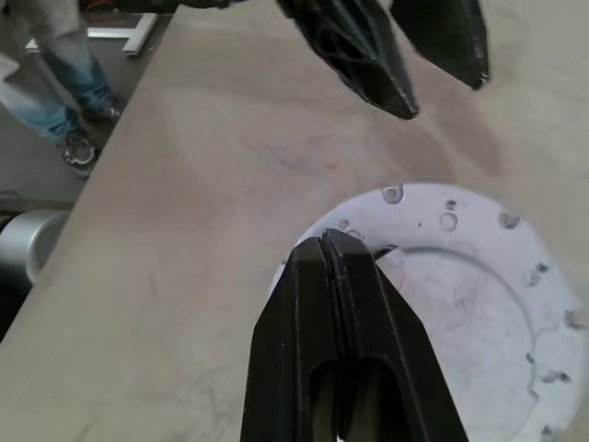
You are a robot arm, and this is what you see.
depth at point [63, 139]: 111 cm
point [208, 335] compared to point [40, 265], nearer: point [208, 335]
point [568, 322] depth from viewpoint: 11 cm
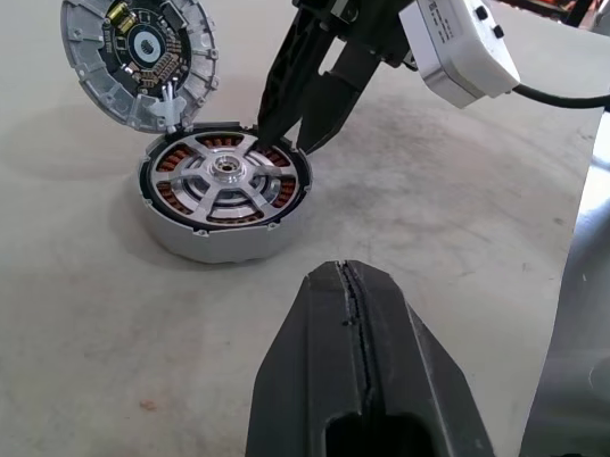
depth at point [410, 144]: 33 cm
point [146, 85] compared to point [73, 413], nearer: point [73, 413]
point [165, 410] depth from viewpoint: 18 cm
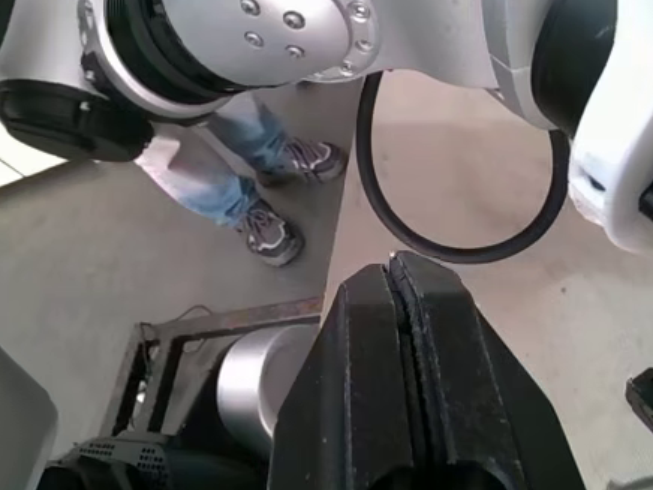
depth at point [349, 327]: 7 cm
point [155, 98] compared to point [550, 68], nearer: point [550, 68]
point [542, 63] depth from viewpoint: 12 cm
